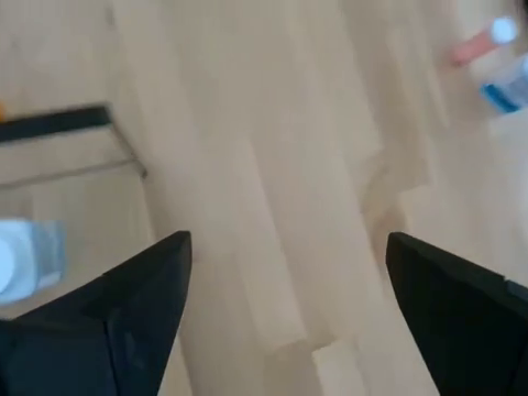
How far away along the pointing direction is the small pink bottle from the gripper fingertips, in mm? Leave out the unit.
294

sideways + vertical offset from gripper axis to the small pink bottle
[mm]
right by 238 and up by 84

